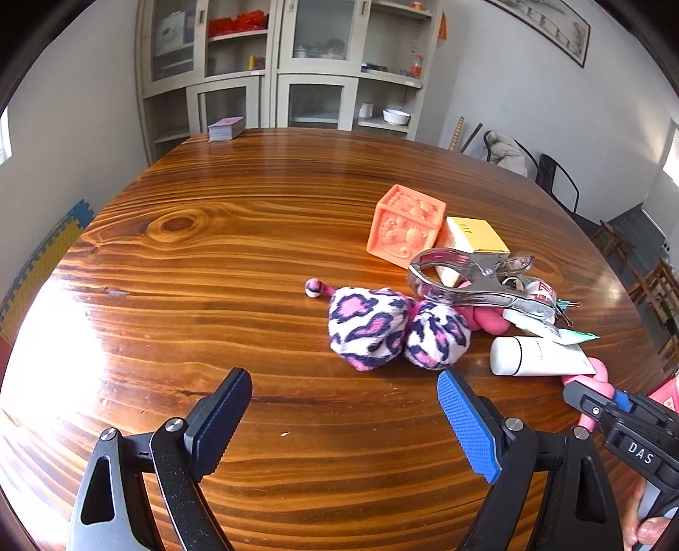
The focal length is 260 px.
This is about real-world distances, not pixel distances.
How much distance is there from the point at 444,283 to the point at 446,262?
0.052m

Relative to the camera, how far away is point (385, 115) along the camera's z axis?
130.0 cm

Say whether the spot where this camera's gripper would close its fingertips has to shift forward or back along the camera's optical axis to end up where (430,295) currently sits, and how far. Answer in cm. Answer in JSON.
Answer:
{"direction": "forward", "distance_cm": 3.2}

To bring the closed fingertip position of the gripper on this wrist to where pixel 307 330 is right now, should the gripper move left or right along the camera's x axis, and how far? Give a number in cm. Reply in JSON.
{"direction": "left", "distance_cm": 2.4}

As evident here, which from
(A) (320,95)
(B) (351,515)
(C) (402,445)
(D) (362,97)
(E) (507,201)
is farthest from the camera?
(D) (362,97)

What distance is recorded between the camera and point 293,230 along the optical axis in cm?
24.5

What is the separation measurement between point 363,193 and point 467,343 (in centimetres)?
23.6

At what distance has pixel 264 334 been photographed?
0.169 metres

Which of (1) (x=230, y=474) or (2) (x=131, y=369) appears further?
(2) (x=131, y=369)

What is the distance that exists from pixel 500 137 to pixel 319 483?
2.026m

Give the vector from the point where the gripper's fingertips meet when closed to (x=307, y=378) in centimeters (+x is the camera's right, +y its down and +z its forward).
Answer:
(-2.1, 1.4, 2.3)

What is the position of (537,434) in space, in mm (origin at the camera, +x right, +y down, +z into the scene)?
(65, 46, 61)

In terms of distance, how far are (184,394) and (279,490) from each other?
0.265 feet

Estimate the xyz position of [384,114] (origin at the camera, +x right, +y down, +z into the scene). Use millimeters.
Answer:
(253, -1129, 1300)

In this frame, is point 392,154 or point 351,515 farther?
point 392,154

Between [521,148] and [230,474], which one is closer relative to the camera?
[230,474]

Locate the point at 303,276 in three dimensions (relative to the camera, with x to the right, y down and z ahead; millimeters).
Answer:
(-32, -18, 207)

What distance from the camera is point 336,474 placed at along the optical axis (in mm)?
117

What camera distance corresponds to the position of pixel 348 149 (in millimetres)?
427

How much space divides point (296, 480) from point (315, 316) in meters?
0.110

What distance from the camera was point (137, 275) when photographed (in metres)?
0.187

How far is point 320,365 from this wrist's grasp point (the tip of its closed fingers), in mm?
33

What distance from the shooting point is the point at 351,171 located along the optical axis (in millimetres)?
357

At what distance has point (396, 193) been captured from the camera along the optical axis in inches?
8.37

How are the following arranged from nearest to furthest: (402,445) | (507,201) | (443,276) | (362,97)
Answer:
(402,445) → (443,276) → (507,201) → (362,97)

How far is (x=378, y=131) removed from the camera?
1.361 meters

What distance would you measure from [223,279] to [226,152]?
0.339 meters
